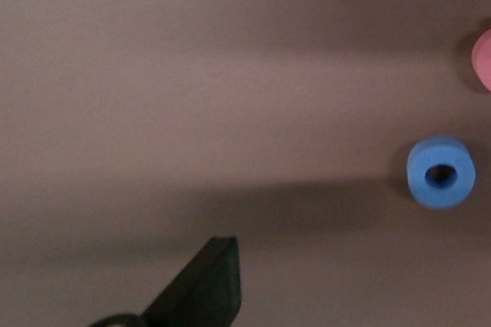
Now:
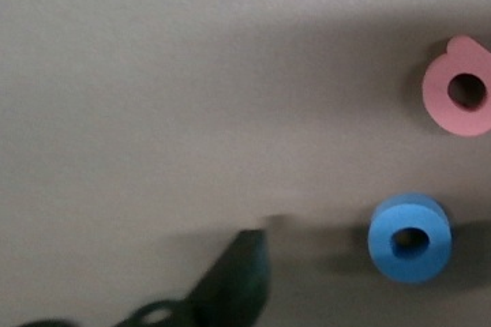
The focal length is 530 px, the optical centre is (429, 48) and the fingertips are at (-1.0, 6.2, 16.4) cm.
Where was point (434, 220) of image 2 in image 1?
[463, 160]
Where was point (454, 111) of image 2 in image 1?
out of view
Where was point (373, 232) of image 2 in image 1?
[411, 165]
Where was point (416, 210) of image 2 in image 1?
[449, 151]
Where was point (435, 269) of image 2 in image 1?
[459, 198]
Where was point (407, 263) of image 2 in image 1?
[436, 192]
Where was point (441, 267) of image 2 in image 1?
[464, 197]
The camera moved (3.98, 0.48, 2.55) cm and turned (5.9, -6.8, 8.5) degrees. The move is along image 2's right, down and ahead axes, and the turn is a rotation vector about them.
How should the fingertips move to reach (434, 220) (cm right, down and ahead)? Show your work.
Same point in image 1: (463, 160)
Lens distortion: small
Corrected for the turn = (463, 160) rotated by (-5.9, 6.8, -8.5) degrees = (550, 209)
Shift in x = 550 − 434 = 116 px
Pixels from centre = 550 − 429 = 121 px
Depth = (focal length × move right − pixels from centre × move ahead) / shift = (530 × 3.98 − 121 × 2.55) / 116 = (2109.4 − 308.55) / 116 = 1800.85 / 116 = 15.5 cm
Right of the camera = (x − centre x) × depth / focal length = (434 − 429) × 15.5 / 530 = 0.1 cm
Down from the camera = (y − centre y) × depth / focal length = (220 − 48) × 15.5 / 530 = 5.0 cm
Offset = (right, down, depth) − fingertips = (0.1, 5.0, 15.5) − (-1.0, 6.2, 16.4) = (1.1, -1.2, -0.9) cm
Is that point where the fingertips would close? maybe
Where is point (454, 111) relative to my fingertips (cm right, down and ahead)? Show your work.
Same point in image 1: out of view, so can't triangulate
Estimated depth ≈ 14.8 cm
Right of the camera = (x − centre x) × depth / focal length = (454 − 429) × 14.8 / 530 = 0.7 cm
Down from the camera = (y − centre y) × depth / focal length = (111 − 48) × 14.8 / 530 = 1.8 cm
Offset = (right, down, depth) − fingertips = (0.7, 1.8, 14.8) − (-1.0, 6.2, 16.4) = (1.7, -4.4, -1.6) cm
Is that point where the fingertips would close? no
